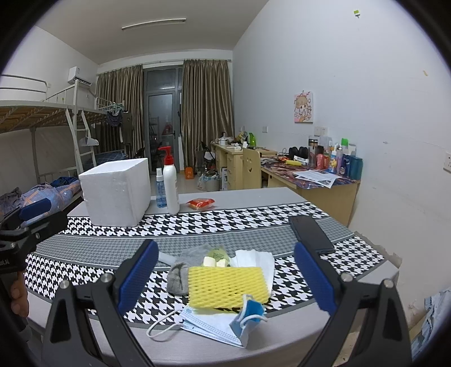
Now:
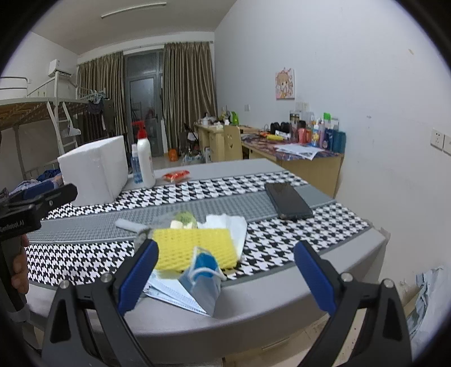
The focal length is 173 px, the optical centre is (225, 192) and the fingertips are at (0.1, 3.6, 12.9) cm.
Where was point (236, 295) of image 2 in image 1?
[267, 328]
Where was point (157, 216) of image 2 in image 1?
[186, 248]
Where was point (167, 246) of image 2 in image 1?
[204, 285]
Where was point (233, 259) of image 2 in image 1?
[265, 296]
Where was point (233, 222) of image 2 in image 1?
[262, 258]
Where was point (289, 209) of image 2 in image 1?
[312, 244]
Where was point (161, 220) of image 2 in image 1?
[191, 253]
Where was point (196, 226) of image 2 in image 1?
[228, 263]
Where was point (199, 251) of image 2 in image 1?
[247, 298]
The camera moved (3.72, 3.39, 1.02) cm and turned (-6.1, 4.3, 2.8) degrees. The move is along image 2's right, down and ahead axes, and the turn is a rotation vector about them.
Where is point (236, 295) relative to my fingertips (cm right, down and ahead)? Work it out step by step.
Match in image 1: (267, 328)
Lens distortion: too large to triangulate
Depth ≈ 19.0 cm
Right of the camera ≈ 1.4 cm
Down from the camera ≈ 12.9 cm
Offset = (right, down, depth) − fingertips = (1.4, 12.9, 19.0) − (0.1, 3.6, 12.9) = (1.3, 9.3, 6.1) cm
If I closed now, would that point be between the fingertips? no
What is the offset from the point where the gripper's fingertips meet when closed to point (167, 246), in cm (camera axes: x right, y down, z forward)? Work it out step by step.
Match in image 1: (204, 285)
Lens distortion: too large to triangulate
Depth ≈ 21.0 cm
Right of the camera ≈ -7.6 cm
Down from the camera ≈ 7.1 cm
Offset = (right, down, depth) − fingertips = (-7.6, 7.1, 21.0) − (0.1, 3.6, 12.9) = (-7.7, 3.5, 8.1) cm
If I closed now, would that point be between the fingertips? no
